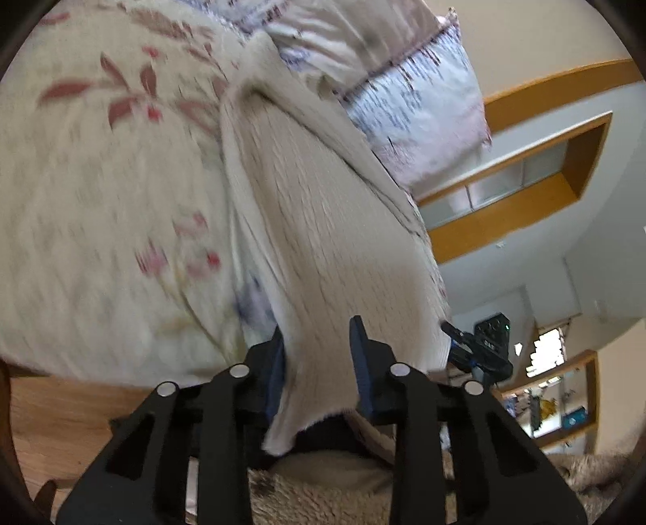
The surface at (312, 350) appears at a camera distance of 12.6 cm.
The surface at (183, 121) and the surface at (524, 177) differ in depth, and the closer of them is the surface at (183, 121).
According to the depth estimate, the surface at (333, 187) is 24.5 cm from the camera.
